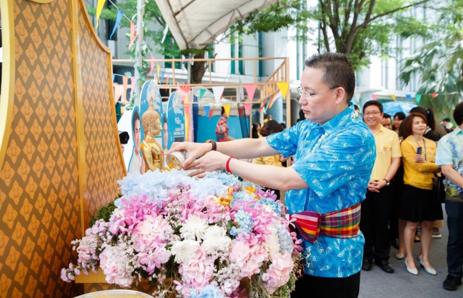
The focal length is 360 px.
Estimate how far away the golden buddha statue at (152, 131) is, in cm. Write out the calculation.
Opposite edges: (151, 96), (157, 169)
Actual size ~ 36.0 cm
Size in pixels = sqrt((157 - 151)**2 + (169 - 96)**2) = 73 px
Depth = focal length * actual size / size in pixels = 360 * 36.0 / 73 = 177.5 cm
